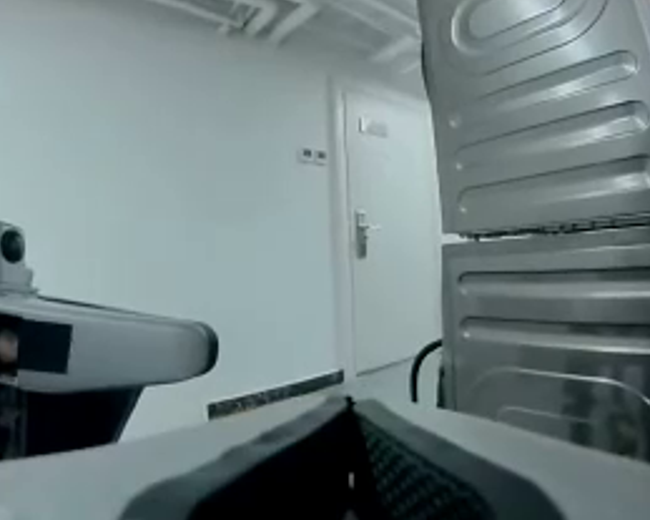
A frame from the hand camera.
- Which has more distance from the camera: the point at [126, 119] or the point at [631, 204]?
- the point at [126, 119]
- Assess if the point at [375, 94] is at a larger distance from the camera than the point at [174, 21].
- yes
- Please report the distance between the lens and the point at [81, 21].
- 1.50m
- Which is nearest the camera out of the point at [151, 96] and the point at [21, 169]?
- the point at [21, 169]
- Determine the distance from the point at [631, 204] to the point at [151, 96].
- 2.01m
